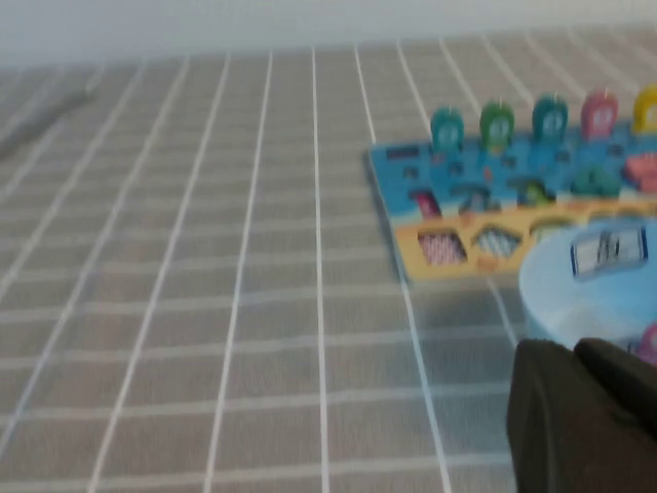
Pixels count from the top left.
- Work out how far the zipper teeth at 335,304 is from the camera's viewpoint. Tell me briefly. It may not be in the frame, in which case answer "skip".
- skip
- need distance the spot at pixel 510,151 to the spot at pixel 395,171
Tell me briefly.
- Around 90 mm.
- The board at 512,189 or the spot at pixel 69,397: which one is nearer the camera? Tell me briefly. It may not be in the frame, in which case answer "skip".
- That would be the spot at pixel 69,397.
